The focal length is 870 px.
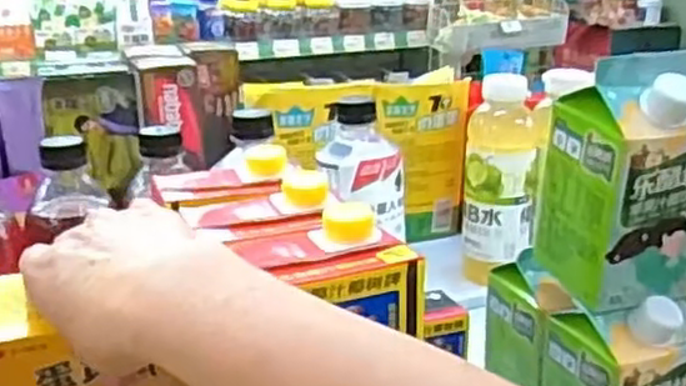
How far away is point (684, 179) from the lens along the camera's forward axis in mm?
478

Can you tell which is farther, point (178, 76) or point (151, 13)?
point (151, 13)

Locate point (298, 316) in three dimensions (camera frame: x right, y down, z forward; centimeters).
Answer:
(-1.6, 4.3, 30.1)

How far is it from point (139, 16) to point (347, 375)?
6.441ft

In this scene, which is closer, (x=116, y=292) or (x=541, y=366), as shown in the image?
(x=116, y=292)

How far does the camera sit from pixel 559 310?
537mm

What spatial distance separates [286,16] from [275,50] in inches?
4.05

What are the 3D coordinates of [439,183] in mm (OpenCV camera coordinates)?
(104, -11, 938)

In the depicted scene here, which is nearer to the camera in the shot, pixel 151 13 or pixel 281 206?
pixel 281 206

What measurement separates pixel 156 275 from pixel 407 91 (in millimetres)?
579

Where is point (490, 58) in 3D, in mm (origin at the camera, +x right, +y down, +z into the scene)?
(184, -168, 1089)

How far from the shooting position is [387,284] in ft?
1.337

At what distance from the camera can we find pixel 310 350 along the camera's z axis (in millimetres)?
290

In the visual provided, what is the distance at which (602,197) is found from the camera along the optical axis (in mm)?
479

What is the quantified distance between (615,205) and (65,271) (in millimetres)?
287

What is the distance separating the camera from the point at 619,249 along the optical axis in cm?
48.5

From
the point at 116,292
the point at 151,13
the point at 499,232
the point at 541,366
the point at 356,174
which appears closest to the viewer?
the point at 116,292

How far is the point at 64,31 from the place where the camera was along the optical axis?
6.781 feet

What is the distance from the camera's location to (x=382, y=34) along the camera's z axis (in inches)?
92.71

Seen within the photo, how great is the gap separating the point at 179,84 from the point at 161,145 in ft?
0.745

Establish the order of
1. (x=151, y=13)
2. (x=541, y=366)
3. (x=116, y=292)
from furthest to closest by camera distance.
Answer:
(x=151, y=13) → (x=541, y=366) → (x=116, y=292)

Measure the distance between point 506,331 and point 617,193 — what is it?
0.537 feet

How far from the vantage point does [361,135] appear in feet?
2.193
